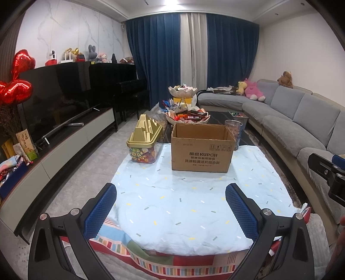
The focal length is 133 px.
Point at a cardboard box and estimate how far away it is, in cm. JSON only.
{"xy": [201, 148], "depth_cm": 46.1}
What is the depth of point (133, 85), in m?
2.031
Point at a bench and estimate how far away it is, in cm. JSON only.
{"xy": [194, 204], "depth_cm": 38.9}
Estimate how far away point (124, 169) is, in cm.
54.6
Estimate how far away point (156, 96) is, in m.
2.754
